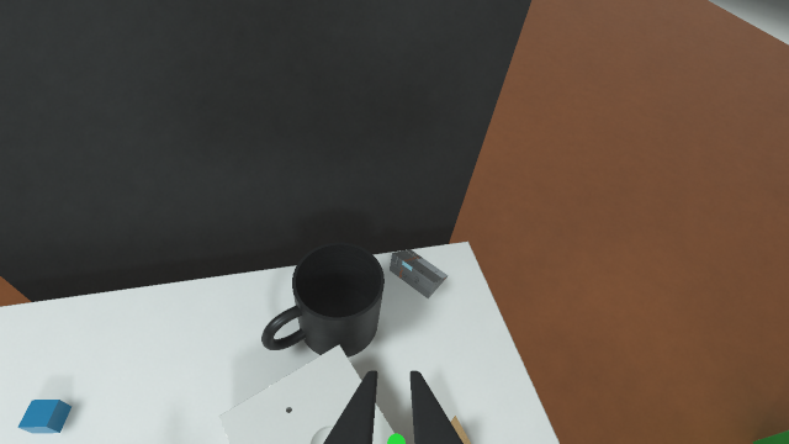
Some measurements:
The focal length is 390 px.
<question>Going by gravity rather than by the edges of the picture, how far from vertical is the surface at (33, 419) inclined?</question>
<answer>88 degrees</answer>
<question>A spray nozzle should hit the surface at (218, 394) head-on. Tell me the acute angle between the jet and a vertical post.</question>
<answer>0 degrees</answer>
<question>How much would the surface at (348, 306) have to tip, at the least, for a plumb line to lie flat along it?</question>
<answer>90 degrees</answer>
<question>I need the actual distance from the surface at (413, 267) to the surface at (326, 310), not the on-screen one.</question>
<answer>101mm</answer>
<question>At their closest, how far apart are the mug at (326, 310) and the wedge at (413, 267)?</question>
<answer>43mm</answer>
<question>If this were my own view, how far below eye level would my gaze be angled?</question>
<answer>49 degrees</answer>
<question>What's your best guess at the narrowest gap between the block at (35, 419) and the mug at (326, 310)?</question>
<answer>160mm</answer>
